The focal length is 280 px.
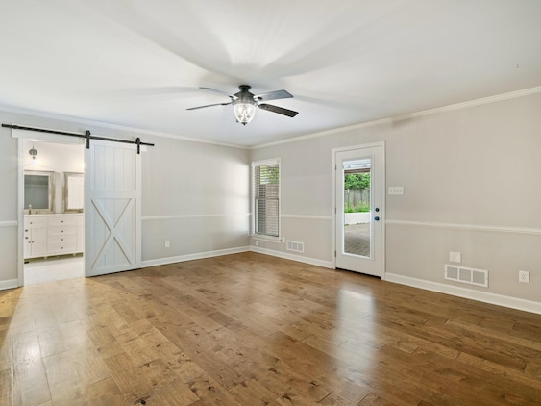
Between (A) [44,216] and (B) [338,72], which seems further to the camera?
(A) [44,216]

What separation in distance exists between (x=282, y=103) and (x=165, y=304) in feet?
9.81

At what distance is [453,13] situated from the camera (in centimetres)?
193

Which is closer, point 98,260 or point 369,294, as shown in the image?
point 369,294

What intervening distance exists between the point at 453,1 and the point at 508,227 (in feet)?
9.33

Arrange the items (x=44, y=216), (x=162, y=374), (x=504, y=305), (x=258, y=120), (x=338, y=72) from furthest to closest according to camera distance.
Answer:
(x=44, y=216), (x=258, y=120), (x=504, y=305), (x=338, y=72), (x=162, y=374)

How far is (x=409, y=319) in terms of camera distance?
9.95 ft

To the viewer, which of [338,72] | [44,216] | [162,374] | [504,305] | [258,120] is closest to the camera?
[162,374]

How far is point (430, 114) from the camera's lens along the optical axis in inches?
158

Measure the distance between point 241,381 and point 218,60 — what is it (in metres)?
2.64

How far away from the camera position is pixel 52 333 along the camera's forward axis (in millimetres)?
2675

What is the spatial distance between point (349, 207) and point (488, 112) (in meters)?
2.34

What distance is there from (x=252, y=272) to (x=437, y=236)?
2942 millimetres

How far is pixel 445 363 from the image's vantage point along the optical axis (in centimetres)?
224

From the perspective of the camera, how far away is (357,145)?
4.86 meters

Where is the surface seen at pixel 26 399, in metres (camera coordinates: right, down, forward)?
(-1.59, 1.28, 1.79)

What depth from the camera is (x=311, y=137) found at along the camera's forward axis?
5.57 metres

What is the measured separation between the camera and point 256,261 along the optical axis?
227 inches

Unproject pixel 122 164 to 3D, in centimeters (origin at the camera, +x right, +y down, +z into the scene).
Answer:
(-266, -70, 496)

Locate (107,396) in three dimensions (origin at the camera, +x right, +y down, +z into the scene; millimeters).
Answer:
(-1080, 1278, 1823)

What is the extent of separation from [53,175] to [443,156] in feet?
24.9

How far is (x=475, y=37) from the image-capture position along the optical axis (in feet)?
7.19

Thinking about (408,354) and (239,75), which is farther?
(239,75)
